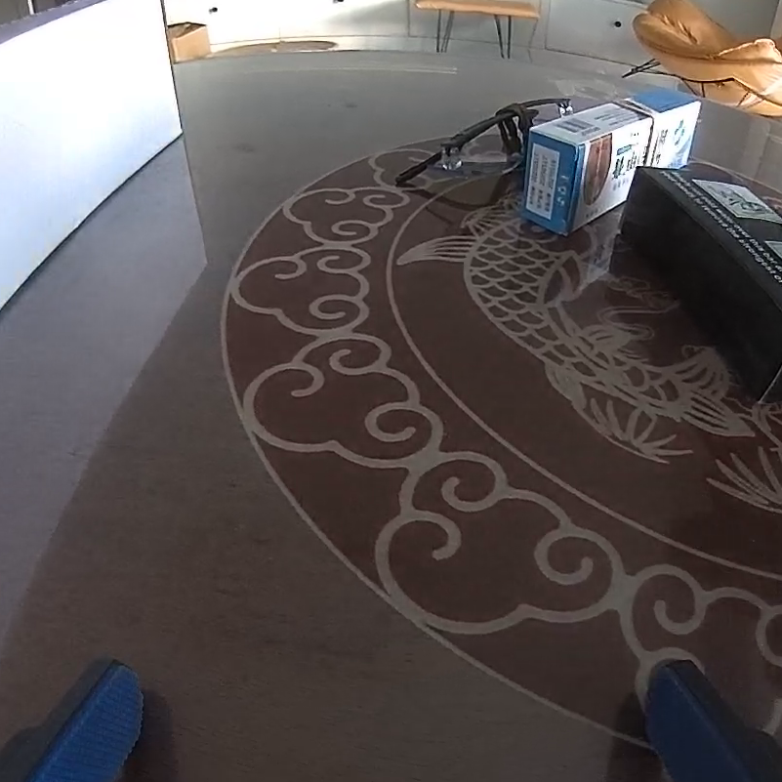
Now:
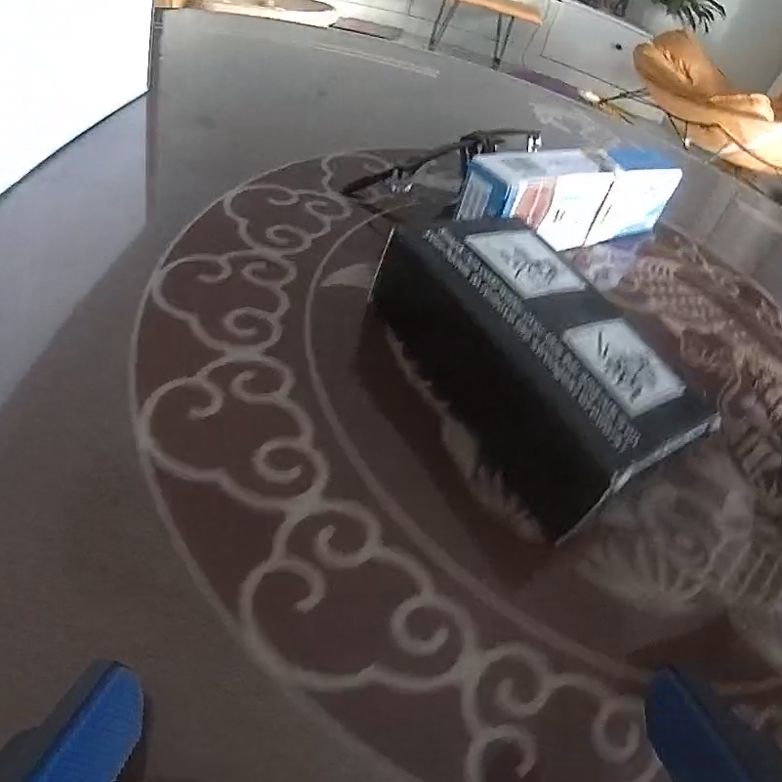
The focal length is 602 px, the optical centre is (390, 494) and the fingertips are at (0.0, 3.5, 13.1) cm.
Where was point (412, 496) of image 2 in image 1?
[530, 437]
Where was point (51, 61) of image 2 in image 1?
[83, 110]
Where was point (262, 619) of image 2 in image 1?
[400, 573]
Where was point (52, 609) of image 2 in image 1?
[179, 597]
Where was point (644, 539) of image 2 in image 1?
[765, 448]
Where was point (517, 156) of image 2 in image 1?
[565, 120]
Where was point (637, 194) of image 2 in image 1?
[675, 134]
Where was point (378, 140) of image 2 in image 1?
[417, 134]
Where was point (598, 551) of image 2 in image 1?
[724, 464]
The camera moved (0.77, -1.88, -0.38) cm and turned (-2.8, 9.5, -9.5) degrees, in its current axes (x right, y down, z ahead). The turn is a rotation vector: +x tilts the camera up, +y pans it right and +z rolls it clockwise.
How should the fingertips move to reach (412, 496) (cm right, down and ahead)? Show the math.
Match in image 1: (530, 437)
Lens distortion: small
Without the rotation = (530, 437) rotated by (2.8, -9.5, 9.5) degrees = (438, 424)
Shift in y = 424 - 496 = -72 px
Pixels from centre = 424 - 494 = -70 px
Depth = (focal length · move down - pixels from centre · move ahead) / shift = (602 · (-1.88) - (-70) · (-0.38)) / (-72) = (-1131.76 - 26.6) / (-72) = -1158.36 / (-72) = 16.1 cm
Right of the camera = (x - centre x) · depth / focal length = (412 - 390) · 16.1 / 602 = 0.6 cm
Down from the camera = (y - centre y) · depth / focal length = (496 - 494) · 16.1 / 602 = 0.1 cm
From the fingertips = (right, down, depth) - fingertips = (0.6, 0.1, 16.1) - (0.0, 3.5, 13.1) = (0.6, -3.4, 3.0) cm
Between the fingers? no
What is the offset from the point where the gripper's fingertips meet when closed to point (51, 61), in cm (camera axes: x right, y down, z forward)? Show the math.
Match in image 1: (83, 110)
Lens distortion: too large to triangulate
Estimated depth ≈ 17.7 cm
Right of the camera ≈ -14.6 cm
Down from the camera ≈ -18.7 cm
From the fingertips = (right, down, depth) - fingertips = (-14.6, -18.7, 17.7) - (0.0, 3.5, 13.1) = (-14.6, -22.2, 4.6) cm
Between the fingers? no
